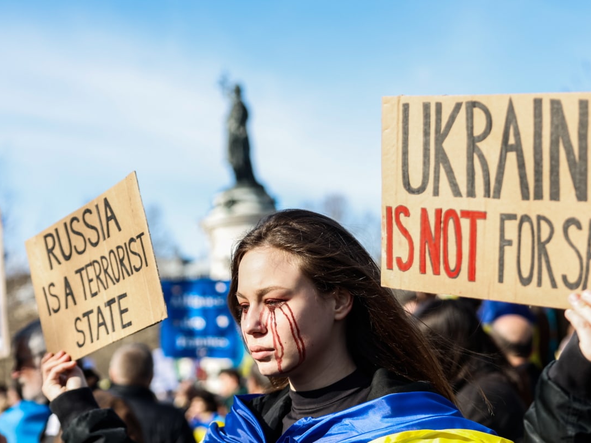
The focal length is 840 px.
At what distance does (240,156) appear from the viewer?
2417cm

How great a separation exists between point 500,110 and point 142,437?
288 cm

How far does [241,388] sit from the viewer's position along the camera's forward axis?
35.8ft

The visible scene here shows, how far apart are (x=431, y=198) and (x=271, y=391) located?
2.89 ft

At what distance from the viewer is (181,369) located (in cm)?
2332

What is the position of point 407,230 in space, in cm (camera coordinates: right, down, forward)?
(28, 2, 211)

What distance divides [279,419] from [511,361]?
215 centimetres

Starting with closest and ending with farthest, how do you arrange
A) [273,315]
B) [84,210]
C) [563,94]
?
[563,94] < [273,315] < [84,210]

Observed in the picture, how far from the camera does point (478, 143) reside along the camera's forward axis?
6.48ft

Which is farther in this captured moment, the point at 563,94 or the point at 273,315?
the point at 273,315

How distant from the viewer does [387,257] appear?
6.99 feet

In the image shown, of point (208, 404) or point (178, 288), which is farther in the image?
point (178, 288)

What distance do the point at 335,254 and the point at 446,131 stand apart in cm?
50

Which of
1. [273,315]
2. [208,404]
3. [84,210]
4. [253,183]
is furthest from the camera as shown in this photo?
[253,183]

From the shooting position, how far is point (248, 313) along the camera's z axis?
90.3 inches

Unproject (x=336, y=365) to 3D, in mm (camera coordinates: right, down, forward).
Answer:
(112, 394, 2287)

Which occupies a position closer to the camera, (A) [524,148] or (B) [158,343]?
(A) [524,148]

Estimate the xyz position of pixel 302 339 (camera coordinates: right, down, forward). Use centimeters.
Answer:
(2, 31, 223)

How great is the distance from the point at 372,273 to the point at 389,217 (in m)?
0.36

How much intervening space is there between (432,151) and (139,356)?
3.47 metres

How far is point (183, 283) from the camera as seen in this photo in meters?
12.1

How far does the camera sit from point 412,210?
210 centimetres

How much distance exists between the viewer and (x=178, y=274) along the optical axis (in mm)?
56342
